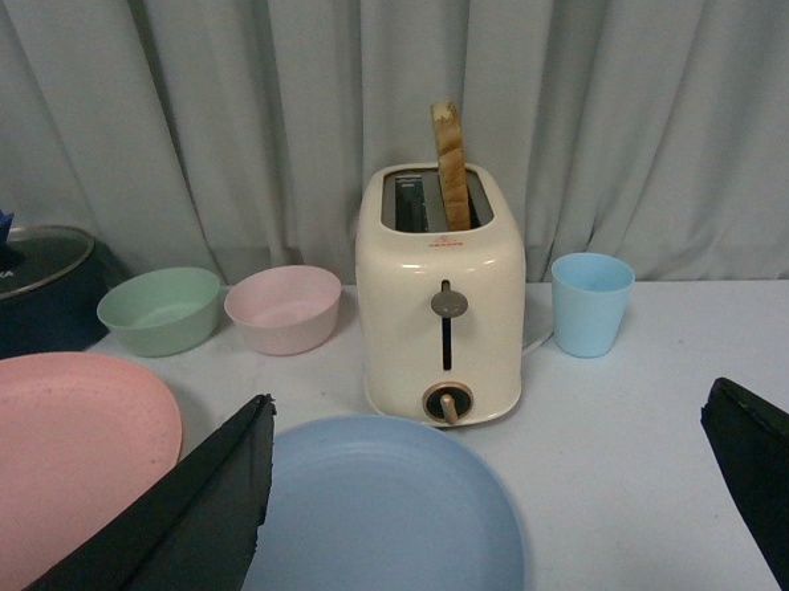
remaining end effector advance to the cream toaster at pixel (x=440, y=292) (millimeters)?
224 millimeters.
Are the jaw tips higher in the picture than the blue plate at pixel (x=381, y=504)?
Yep.
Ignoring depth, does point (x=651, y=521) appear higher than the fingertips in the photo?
Nope.
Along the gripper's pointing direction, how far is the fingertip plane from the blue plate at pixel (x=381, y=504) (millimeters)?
165 millimeters.
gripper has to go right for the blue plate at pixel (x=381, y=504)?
Nope.
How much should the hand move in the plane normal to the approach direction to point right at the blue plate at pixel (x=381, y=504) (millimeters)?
Left 39 millimeters, down 252 millimeters.
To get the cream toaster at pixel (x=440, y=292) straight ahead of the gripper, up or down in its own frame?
Down.
